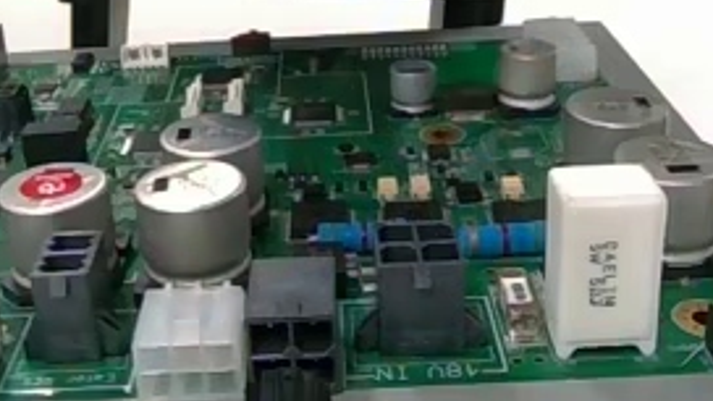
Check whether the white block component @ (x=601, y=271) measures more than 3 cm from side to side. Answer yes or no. No
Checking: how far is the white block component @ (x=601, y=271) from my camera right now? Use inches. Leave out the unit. 5.5
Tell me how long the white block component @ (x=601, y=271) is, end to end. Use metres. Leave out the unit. 0.025
